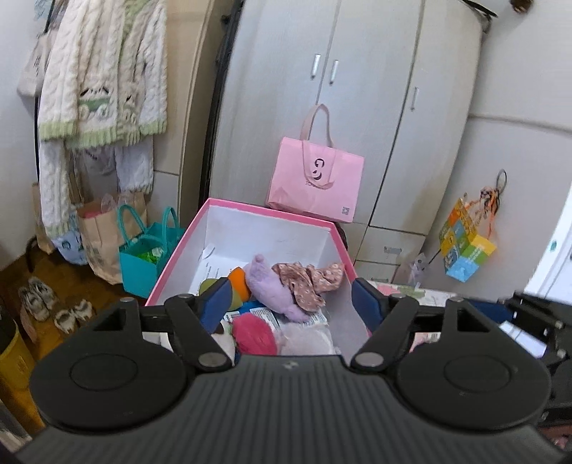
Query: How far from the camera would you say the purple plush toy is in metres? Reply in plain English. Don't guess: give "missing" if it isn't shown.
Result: The estimated depth of the purple plush toy from the camera is 0.31 meters.
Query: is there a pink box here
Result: yes
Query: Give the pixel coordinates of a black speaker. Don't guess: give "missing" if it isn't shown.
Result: missing
